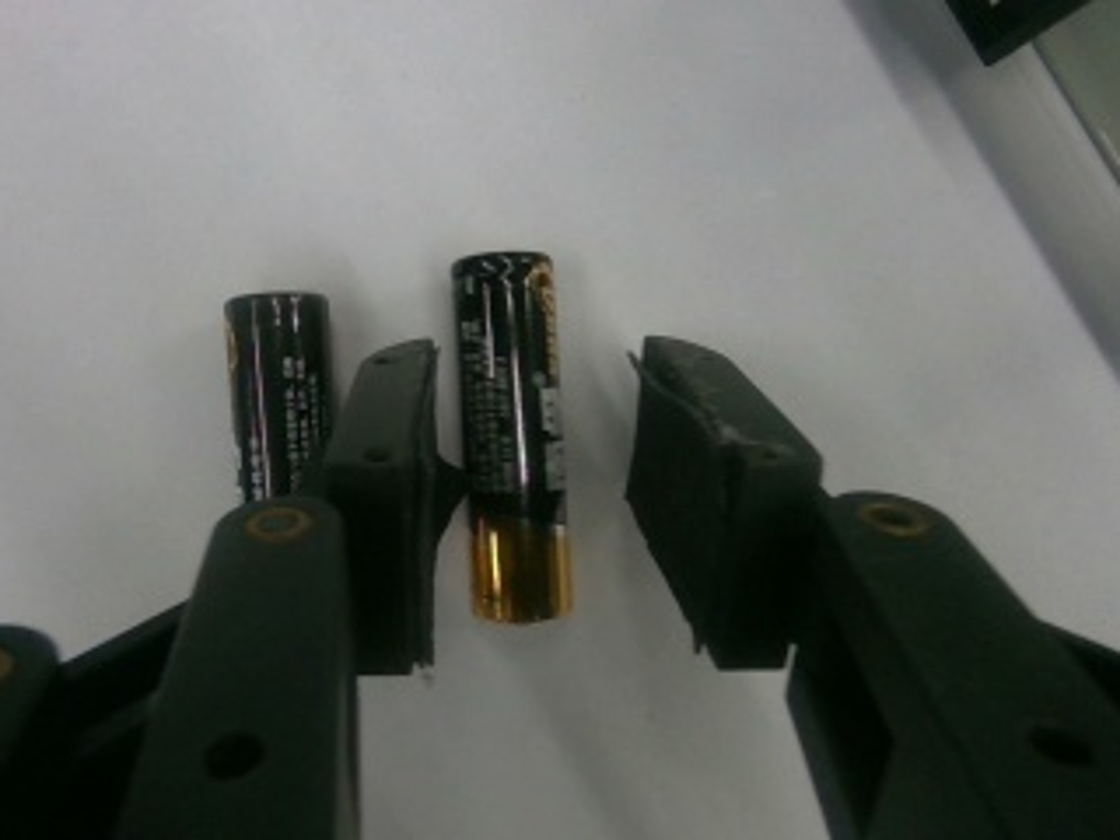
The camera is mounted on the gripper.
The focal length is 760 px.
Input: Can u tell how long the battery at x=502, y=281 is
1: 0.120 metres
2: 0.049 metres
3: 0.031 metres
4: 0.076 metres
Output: 2
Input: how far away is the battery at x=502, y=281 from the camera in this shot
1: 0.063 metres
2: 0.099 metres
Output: 2
